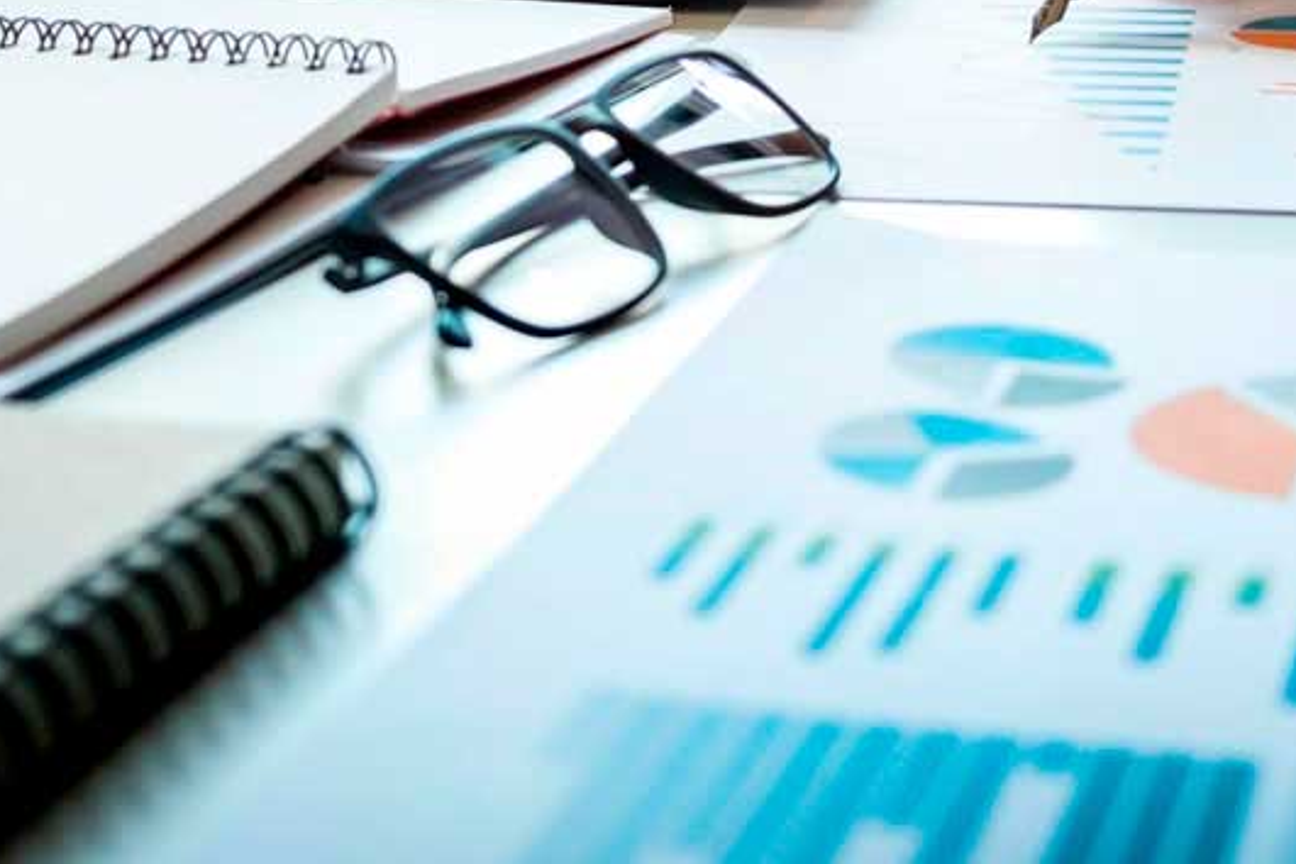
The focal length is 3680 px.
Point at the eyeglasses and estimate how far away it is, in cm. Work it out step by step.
Position in the image: (582, 198)
Opposite edges: (333, 281), (806, 125)
Size in pixels = √((806 − 333)² + (281 − 125)²) = 498 px
Real size ≈ 9.7 cm
Depth = focal length × real size ÷ size in pixels = 3680 × 9.7 ÷ 498 = 71.7 cm
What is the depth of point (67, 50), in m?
0.779
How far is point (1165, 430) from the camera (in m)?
0.636
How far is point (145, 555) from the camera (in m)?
0.564
